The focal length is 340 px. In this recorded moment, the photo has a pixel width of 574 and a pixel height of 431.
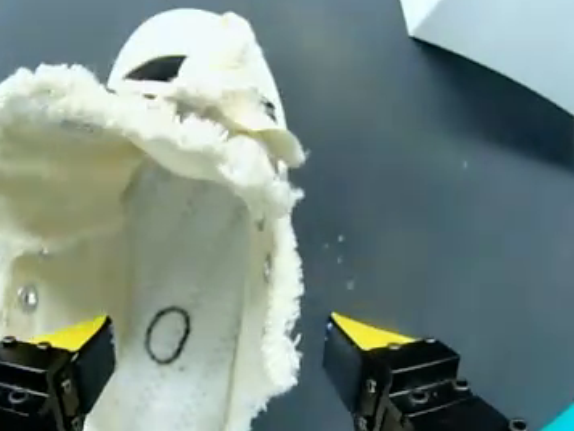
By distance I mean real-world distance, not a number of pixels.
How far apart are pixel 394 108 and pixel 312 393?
0.195 m

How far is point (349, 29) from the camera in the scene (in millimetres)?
226

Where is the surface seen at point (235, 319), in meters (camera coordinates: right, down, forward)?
(-0.026, 0.055, 0.175)

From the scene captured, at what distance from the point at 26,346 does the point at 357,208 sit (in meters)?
0.186

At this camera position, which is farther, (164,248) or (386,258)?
(386,258)

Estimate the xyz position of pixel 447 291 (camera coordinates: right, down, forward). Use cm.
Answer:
(11.7, 5.4, 22.1)

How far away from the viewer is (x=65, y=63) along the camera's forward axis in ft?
0.568

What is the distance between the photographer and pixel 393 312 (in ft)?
0.684

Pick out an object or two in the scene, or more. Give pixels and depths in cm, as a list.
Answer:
- shoe (142,192): 16.8 cm

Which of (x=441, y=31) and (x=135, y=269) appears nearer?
(x=135, y=269)

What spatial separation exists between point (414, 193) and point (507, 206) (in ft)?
0.346

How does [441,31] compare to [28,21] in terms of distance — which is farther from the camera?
[441,31]

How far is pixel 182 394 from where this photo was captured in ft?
0.531

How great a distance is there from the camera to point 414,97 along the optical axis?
232 millimetres

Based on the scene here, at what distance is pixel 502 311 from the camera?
0.235 meters

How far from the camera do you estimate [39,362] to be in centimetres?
6.1

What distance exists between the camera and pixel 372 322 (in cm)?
20.4

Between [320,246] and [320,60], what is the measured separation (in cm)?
12.4
